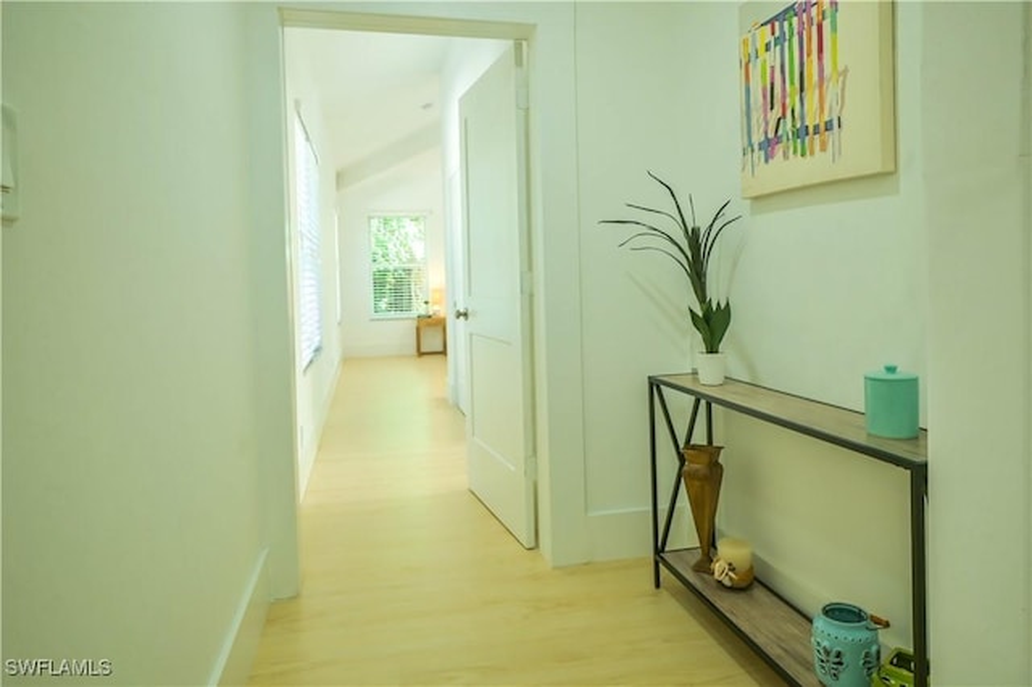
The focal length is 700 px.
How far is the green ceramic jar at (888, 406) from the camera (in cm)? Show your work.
Endpoints: (892, 364), (892, 439)
Real size ≈ 16.0 cm
Apparent size = 439 - 364 = 75 px
Distance from the camera = focal length * real size / apparent size = 700 * 16.0 / 75 = 149.3 cm
